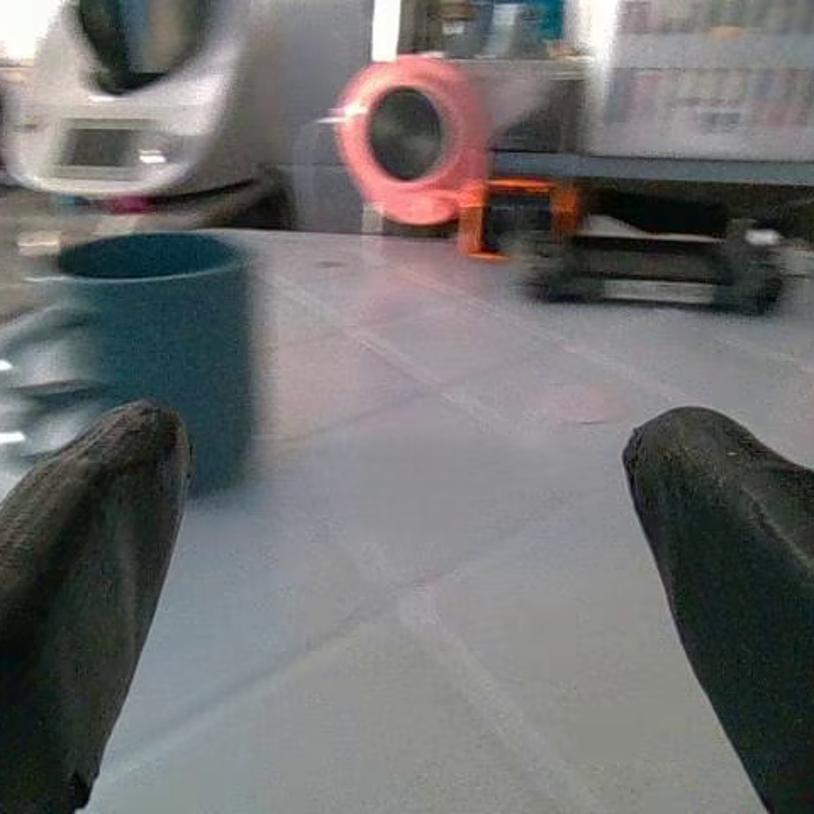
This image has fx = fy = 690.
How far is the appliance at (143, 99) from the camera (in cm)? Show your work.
Physical size ≈ 31.3 cm
Endpoints: (9, 99), (258, 99)
Apparent size = 258 − 9 = 249 px
Distance from the camera = focal length × physical size / apparent size = 690 × 31.3 / 249 = 86.7 cm
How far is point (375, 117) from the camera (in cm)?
63.8
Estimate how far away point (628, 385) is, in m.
0.368
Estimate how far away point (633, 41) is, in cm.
58.9
